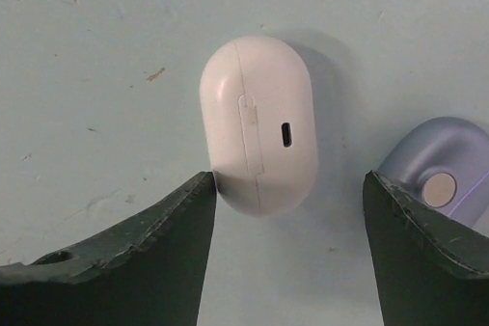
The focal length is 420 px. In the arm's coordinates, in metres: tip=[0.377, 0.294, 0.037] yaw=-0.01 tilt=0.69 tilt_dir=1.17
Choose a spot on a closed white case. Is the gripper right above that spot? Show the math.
Closed white case: pixel (260, 122)
Going straight down, the gripper lands at: (288, 180)
Offset right in the picture ≈ -0.010 m
Offset up in the picture ≈ 0.023 m
Picture right, in the arm's axes = (cos(yaw), sin(yaw)) = (cos(-0.01), sin(-0.01)) = (1.000, -0.010)
Picture up, in the arm's axes = (-sin(yaw), cos(yaw)) = (0.010, 1.000)
Move = offset right × picture right + offset up × picture up = -0.010 × (1.000, -0.010) + 0.023 × (0.010, 1.000) = (-0.010, 0.023) m
Goal = tip + move = (0.377, 0.294) + (-0.010, 0.023) = (0.367, 0.317) m
Distance to move = √((-0.010)² + 0.023²) = 0.025 m
Lined up (within 0.02 m)? 0.025 ≥ 0.02, so no
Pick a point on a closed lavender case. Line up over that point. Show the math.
Closed lavender case: pixel (448, 175)
Going straight down, the gripper lands at: (288, 180)
Offset right in the picture ≈ 0.064 m
Offset up in the picture ≈ -0.002 m
Picture right, in the arm's axes = (cos(yaw), sin(yaw)) = (cos(-0.01), sin(-0.01)) = (1.000, -0.010)
Picture up, in the arm's axes = (-sin(yaw), cos(yaw)) = (0.010, 1.000)
Move = offset right × picture right + offset up × picture up = 0.064 × (1.000, -0.010) + (-0.002) × (0.010, 1.000) = (0.064, -0.003) m
Goal = tip + move = (0.377, 0.294) + (0.064, -0.003) = (0.441, 0.291) m
Distance to move = √(0.064² + (-0.003)²) = 0.064 m
Lined up already (within 0.02 m)? 0.064 ≥ 0.02, so no
